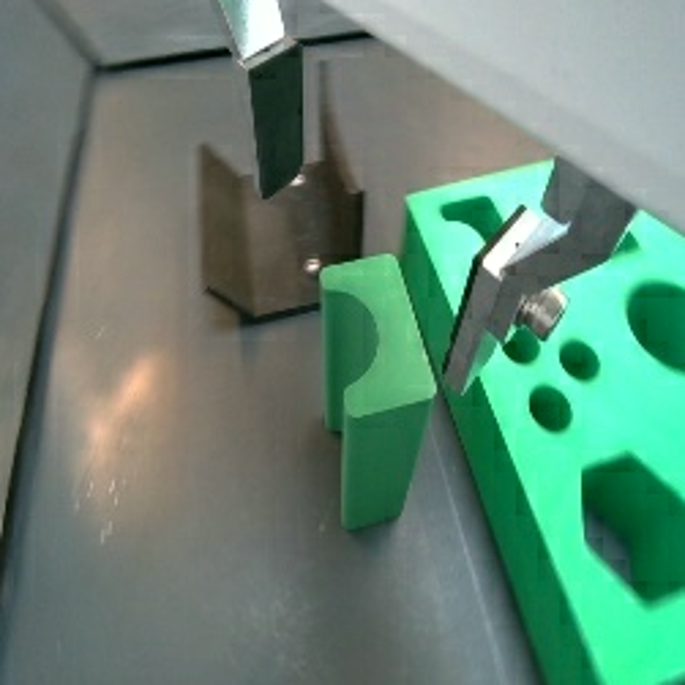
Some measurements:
(1) Range to the spot at pixel (x=500, y=489)?
Options: 0.312 m | 0.223 m
Solution: 0.223 m
(2) What's the 3D distance the spot at pixel (x=427, y=219) to the spot at pixel (x=301, y=307)?
Options: 0.097 m | 0.030 m | 0.054 m | 0.016 m
Solution: 0.097 m
(3) Is the spot at pixel (x=342, y=552) nearer the camera than the spot at pixel (x=282, y=96) is?
Options: Yes | No
Solution: No
